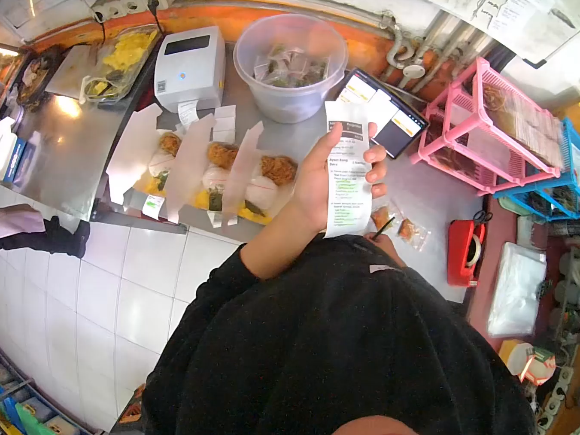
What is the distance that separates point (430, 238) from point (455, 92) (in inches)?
17.06

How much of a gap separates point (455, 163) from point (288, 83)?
54.7cm

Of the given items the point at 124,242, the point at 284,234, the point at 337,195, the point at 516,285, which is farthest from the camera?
the point at 124,242

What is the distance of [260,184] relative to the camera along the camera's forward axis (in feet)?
2.253

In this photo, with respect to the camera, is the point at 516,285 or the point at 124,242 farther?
the point at 124,242

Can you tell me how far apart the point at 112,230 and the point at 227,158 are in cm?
133.6

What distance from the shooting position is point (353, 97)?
66.2 cm

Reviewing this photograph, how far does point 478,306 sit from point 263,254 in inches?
28.71

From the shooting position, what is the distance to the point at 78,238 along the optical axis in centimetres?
137.2

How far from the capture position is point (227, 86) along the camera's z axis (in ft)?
2.404

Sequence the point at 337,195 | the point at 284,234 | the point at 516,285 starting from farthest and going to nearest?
the point at 516,285, the point at 284,234, the point at 337,195

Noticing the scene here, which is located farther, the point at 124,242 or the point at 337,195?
the point at 124,242

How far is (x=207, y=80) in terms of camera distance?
0.584 metres

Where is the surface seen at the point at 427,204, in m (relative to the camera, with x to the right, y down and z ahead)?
(0.398, -0.043, 0.698)

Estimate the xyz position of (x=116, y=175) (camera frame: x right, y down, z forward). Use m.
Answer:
(-0.438, -0.113, 0.557)

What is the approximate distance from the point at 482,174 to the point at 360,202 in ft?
2.310

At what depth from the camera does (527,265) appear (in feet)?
2.005

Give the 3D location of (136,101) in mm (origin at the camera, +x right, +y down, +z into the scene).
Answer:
(-470, -358, 647)

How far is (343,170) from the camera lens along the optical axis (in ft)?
1.000

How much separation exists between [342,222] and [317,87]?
33.0 centimetres

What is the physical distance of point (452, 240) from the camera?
26.69 inches

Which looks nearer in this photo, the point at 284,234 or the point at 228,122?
the point at 284,234

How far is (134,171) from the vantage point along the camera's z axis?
621 mm
